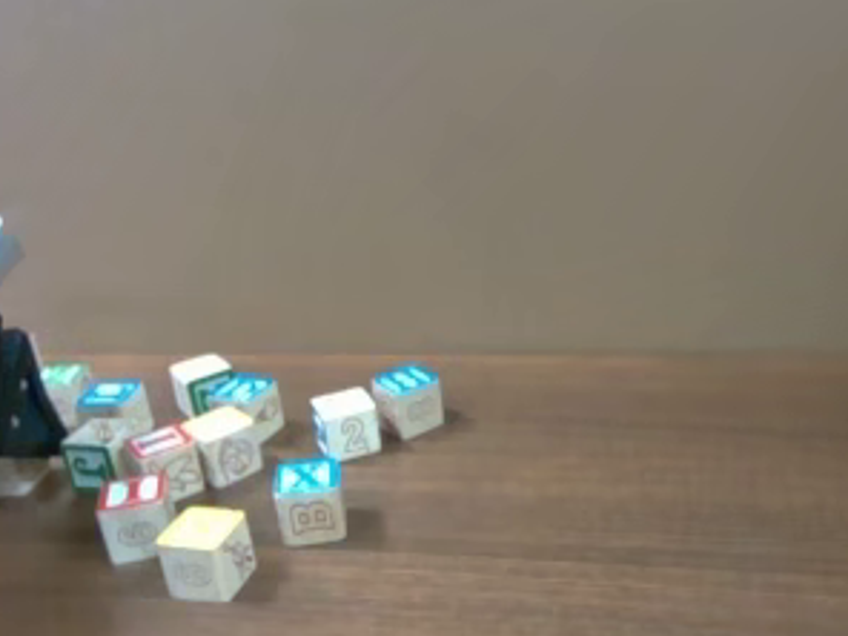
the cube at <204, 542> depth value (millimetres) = 401
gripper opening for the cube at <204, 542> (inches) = 1.6
